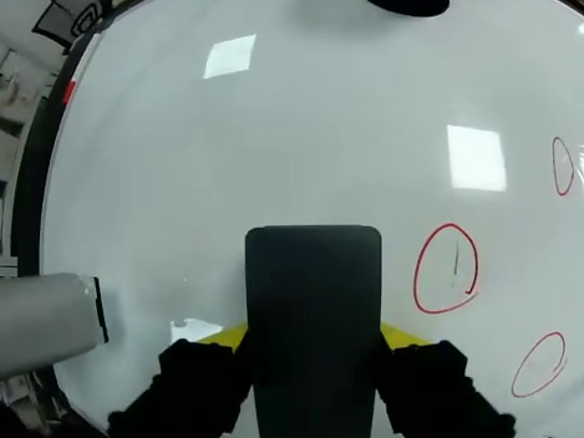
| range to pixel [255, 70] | 17 cm |
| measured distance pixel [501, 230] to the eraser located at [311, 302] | 12 cm |
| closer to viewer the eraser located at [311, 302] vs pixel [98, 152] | The eraser located at [311, 302] |
